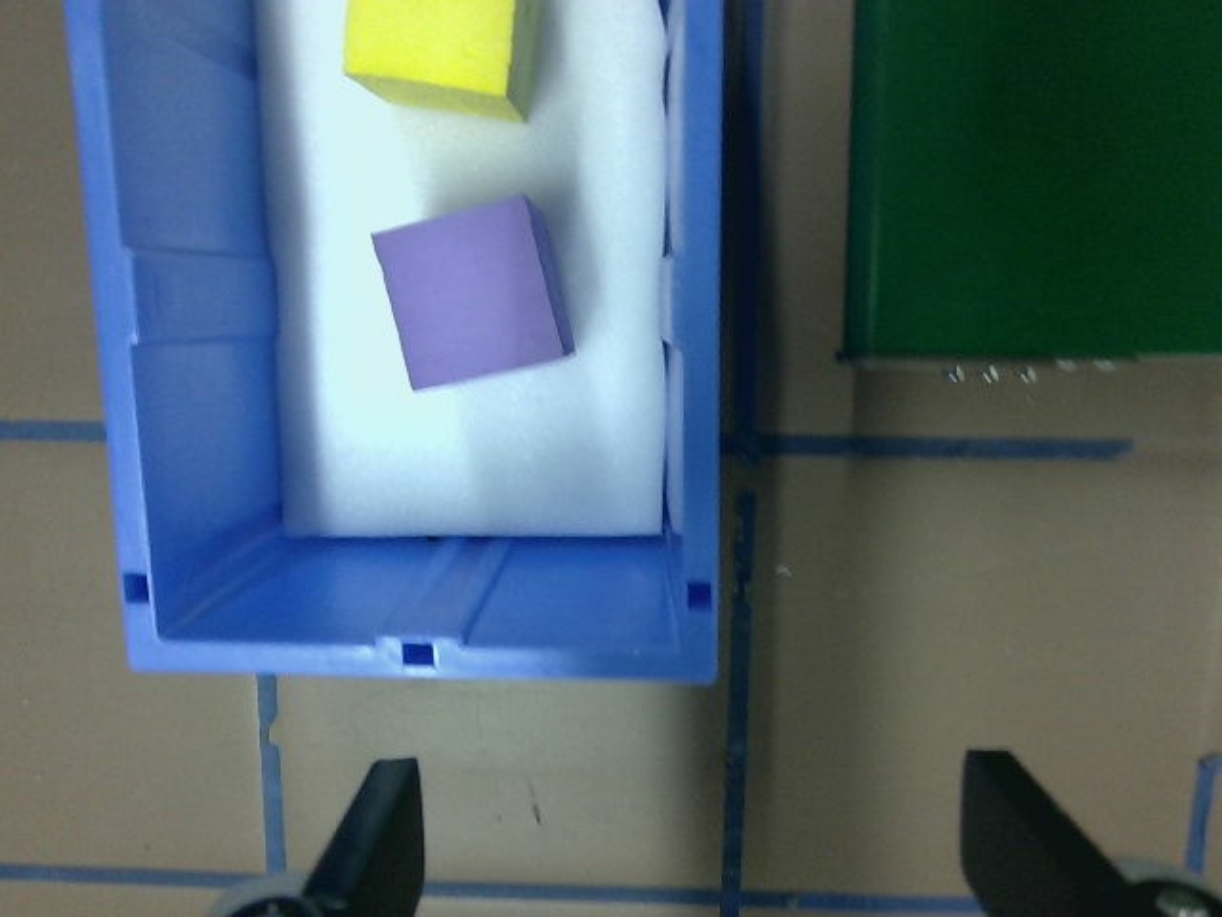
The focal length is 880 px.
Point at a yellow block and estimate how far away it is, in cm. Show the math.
Pixel: (436, 46)
Opposite edges: (344, 61), (512, 61)
Size in the image = 512 - 344 = 168 px
Physical size ≈ 6.0 cm
Depth = focal length · physical size / size in the image = 880 · 6.0 / 168 = 31.4 cm
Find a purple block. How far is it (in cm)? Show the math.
Pixel: (472, 291)
Opposite edges: (453, 212), (494, 375)
Size in the image = √((494 - 453)² + (375 - 212)²) = 168 px
Physical size ≈ 6.1 cm
Depth = focal length · physical size / size in the image = 880 · 6.1 / 168 = 32.0 cm
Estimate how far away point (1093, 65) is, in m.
0.33
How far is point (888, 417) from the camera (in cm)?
41.9
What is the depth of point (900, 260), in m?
0.34
